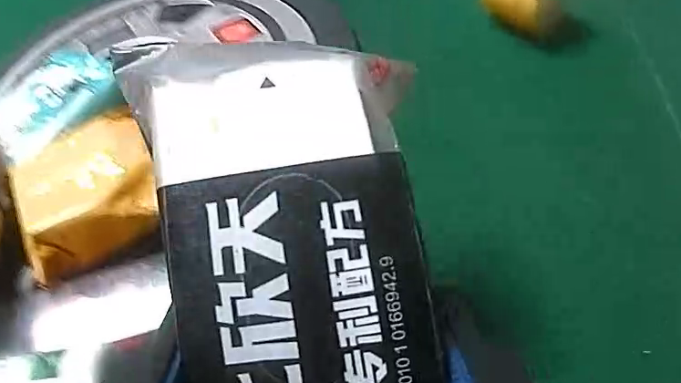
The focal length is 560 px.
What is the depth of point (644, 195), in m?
0.187
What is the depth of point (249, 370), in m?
0.086
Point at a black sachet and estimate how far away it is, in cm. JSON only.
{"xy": [297, 294], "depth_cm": 9.0}
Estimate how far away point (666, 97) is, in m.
0.221
